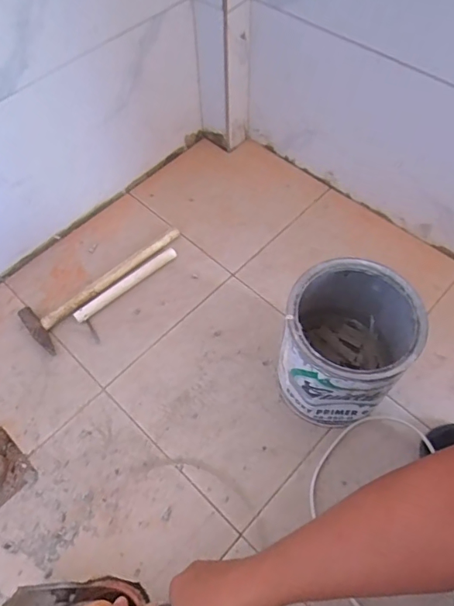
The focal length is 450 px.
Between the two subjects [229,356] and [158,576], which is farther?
[229,356]

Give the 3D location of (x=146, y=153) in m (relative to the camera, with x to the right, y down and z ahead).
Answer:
(-0.182, -0.335, 1.012)

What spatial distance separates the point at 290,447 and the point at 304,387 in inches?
5.14

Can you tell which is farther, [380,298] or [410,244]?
[410,244]

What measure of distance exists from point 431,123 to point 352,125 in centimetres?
16.7

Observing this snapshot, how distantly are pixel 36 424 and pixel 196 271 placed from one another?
38.0cm

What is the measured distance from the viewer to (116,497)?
641mm

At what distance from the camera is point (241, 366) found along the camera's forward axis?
748 millimetres

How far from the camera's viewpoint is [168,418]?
2.305ft

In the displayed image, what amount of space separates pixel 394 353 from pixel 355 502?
0.352 meters

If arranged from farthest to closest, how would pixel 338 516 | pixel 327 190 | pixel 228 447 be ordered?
pixel 327 190 → pixel 228 447 → pixel 338 516

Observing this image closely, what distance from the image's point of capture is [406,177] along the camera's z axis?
0.818 m

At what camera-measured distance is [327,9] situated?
72.7cm

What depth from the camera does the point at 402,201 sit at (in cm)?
85.6

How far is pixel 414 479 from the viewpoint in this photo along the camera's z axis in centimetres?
34.4

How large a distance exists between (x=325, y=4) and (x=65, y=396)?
761 millimetres

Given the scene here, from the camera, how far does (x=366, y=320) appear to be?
2.343 feet

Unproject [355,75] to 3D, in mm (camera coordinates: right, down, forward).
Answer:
(225, -400, 793)

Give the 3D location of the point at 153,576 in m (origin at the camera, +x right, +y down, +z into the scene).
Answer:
(-0.097, 0.361, 0.594)

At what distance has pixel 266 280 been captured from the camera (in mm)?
837

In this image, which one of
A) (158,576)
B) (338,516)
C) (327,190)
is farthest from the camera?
(327,190)

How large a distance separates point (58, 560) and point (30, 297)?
17.59 inches

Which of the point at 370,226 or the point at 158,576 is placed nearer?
the point at 158,576
